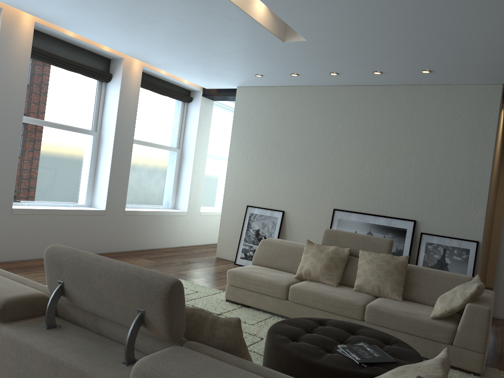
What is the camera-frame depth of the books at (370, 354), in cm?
273.0
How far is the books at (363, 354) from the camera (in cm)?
275.4
